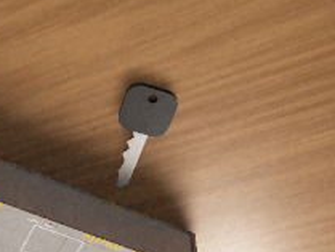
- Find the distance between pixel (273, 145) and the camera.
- about 0.197m
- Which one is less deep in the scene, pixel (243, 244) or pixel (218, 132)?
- pixel (218, 132)
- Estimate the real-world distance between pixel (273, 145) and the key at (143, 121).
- about 0.062m
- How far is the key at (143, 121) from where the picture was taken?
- about 0.183m
